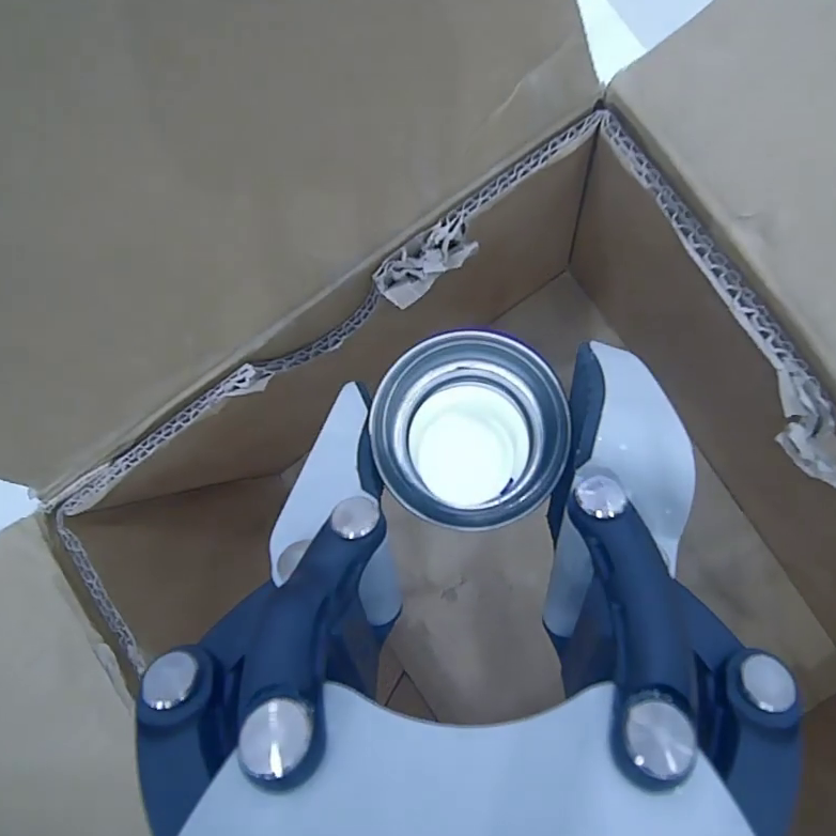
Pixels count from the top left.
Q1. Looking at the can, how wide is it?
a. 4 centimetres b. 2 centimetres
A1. a

